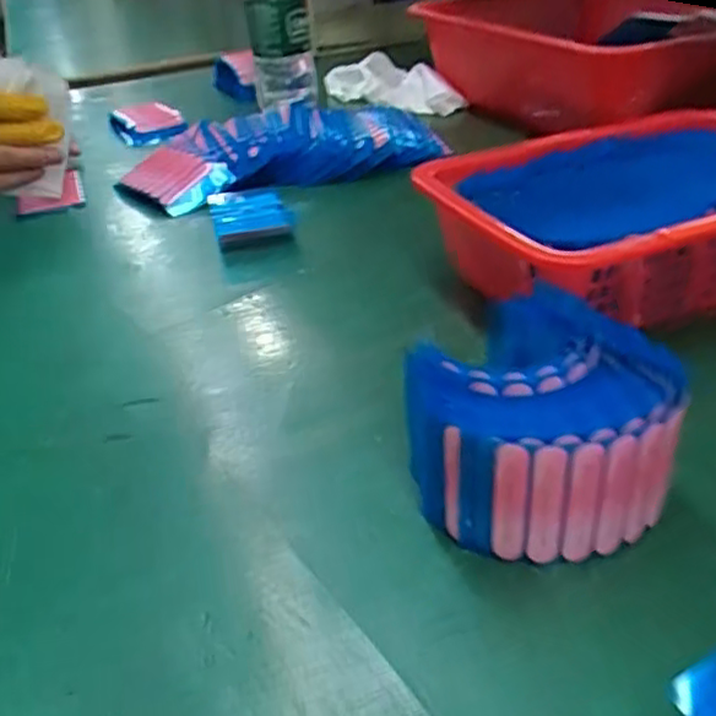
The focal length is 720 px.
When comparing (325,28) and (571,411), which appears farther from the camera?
(325,28)

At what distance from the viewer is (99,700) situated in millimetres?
223

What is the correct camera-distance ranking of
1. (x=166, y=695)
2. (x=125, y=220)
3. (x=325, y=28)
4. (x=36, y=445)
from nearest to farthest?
(x=166, y=695)
(x=36, y=445)
(x=125, y=220)
(x=325, y=28)

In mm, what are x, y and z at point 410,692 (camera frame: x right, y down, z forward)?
(16, 101, 218)

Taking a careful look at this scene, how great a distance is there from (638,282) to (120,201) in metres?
0.412

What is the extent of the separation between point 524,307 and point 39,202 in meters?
0.474

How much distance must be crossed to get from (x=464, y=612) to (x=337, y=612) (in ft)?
0.139

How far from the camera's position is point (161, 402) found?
1.167ft

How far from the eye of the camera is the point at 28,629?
25.0cm

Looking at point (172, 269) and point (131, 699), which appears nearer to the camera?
point (131, 699)

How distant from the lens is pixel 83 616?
0.822 feet

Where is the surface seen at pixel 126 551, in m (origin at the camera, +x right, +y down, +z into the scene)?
(-0.088, 0.073, 0.274)

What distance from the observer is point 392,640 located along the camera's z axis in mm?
233

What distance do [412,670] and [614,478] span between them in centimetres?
8.8

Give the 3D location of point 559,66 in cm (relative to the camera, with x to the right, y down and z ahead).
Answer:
(20.7, -29.9, 74.1)

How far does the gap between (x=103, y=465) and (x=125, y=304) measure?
0.166m

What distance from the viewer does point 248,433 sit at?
0.330 meters

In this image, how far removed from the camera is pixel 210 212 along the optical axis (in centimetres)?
56.4

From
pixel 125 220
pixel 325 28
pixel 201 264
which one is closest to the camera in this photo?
pixel 201 264

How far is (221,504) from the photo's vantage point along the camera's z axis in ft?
0.946

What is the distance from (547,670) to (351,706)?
0.203ft

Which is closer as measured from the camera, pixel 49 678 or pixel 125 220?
pixel 49 678

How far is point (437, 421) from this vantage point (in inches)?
9.43
